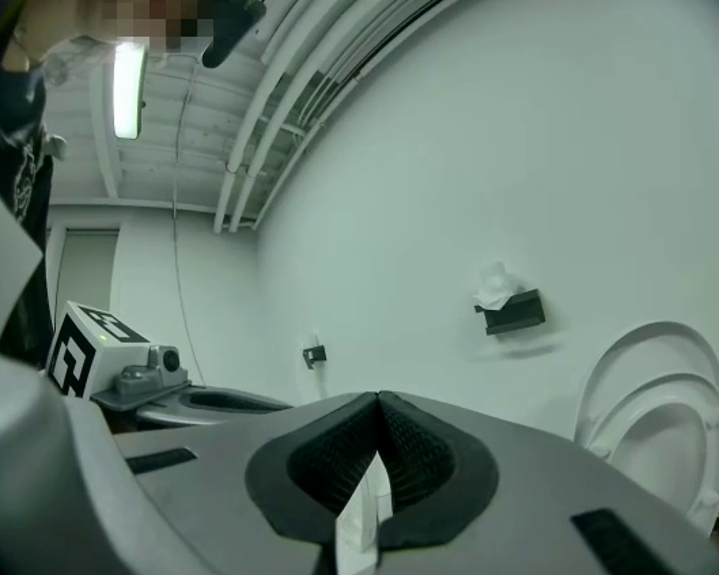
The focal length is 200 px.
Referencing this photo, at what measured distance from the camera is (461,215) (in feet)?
2.06

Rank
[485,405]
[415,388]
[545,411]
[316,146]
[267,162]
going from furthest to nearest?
[267,162] > [316,146] > [415,388] > [485,405] > [545,411]

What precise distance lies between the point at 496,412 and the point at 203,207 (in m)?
2.86

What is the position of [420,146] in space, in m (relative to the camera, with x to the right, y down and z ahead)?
(0.241, -0.585, 0.735)

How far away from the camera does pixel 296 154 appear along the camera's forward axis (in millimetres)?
1403

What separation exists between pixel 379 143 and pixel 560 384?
120.1 cm

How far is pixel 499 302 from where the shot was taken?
1.497 feet

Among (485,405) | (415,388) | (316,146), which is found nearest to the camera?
(485,405)

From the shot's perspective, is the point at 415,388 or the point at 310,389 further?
the point at 310,389

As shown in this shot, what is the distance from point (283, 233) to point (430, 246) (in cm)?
137.6

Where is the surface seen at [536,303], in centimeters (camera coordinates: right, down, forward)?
(48.7, 4.1, 45.5)

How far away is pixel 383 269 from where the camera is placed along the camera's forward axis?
2.903 ft

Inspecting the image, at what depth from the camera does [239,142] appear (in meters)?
1.20

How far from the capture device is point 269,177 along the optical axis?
2.02 meters

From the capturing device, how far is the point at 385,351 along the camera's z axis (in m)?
0.88

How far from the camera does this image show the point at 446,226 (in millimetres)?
670

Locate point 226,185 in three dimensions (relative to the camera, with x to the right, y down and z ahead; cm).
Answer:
(-114.3, -87.2, 152.3)

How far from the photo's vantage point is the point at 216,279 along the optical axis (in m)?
1.94

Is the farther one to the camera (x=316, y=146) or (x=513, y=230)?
(x=316, y=146)

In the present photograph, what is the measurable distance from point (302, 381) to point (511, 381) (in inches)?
44.15

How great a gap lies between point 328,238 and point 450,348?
2.925 feet

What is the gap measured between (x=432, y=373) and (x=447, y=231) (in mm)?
519

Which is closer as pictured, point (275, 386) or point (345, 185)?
point (345, 185)
